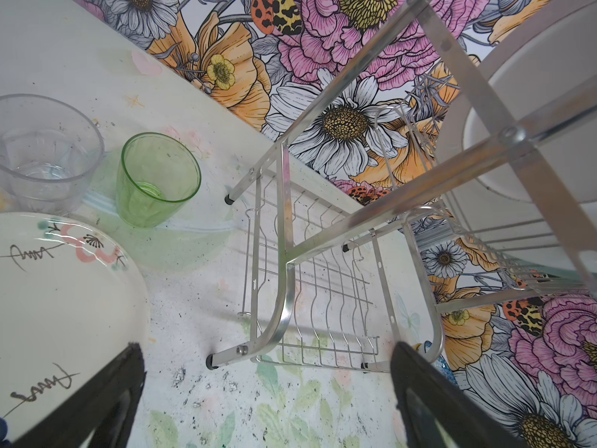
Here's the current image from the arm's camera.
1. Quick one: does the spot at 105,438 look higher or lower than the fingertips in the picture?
In the picture, the spot at 105,438 appears lower than the fingertips.
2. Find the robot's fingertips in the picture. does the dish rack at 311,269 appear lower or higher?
In the picture, the dish rack at 311,269 appears higher than the robot's fingertips.
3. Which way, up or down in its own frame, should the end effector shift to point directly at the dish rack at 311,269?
The gripper should go down.
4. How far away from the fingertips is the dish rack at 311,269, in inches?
Something like 16.0 in.
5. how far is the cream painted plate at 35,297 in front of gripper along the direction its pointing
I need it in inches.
Still 4.6 in.
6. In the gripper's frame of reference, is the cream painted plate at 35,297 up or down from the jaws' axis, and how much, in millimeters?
Move the gripper 81 mm down.
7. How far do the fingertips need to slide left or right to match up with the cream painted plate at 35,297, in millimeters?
214 mm to the left, approximately.
